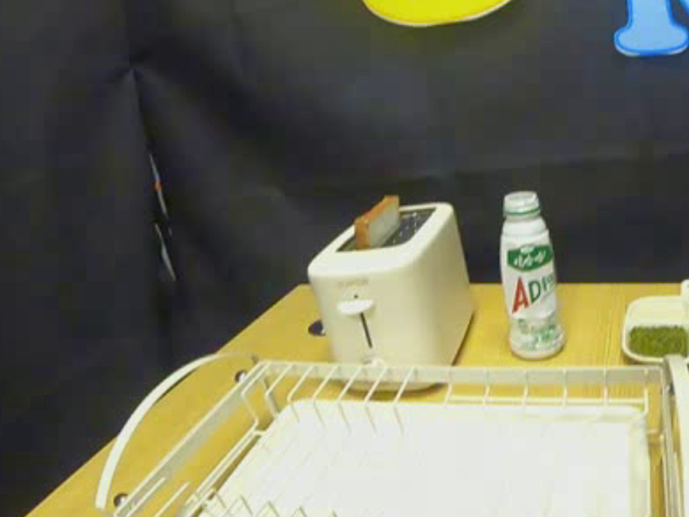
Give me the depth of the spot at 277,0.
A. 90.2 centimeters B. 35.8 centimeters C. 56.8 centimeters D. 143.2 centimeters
A.
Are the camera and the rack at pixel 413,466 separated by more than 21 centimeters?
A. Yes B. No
A.
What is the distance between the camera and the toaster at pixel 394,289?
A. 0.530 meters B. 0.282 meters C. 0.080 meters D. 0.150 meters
A.
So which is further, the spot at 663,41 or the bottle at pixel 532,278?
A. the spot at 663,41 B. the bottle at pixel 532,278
A.
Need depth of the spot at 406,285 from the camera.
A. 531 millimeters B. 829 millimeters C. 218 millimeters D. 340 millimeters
A.
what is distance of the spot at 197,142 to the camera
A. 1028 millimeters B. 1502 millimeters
A.
